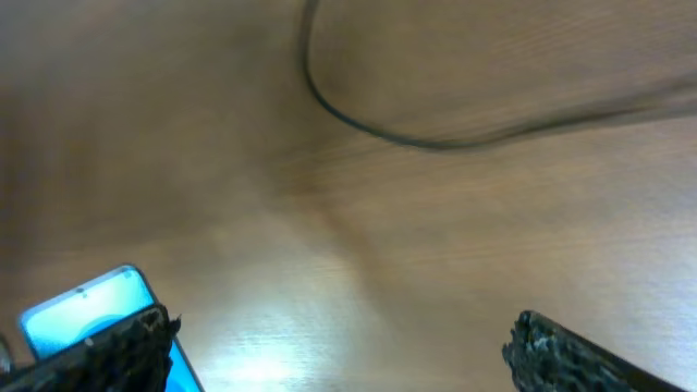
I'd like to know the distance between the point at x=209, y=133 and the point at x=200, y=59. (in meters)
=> 0.076
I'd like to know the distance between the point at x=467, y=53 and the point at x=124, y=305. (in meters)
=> 0.306
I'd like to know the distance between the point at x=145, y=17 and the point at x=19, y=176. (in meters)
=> 0.361
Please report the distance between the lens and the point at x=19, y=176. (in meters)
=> 0.542
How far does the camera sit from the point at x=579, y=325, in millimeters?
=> 245
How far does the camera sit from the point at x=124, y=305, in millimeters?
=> 250
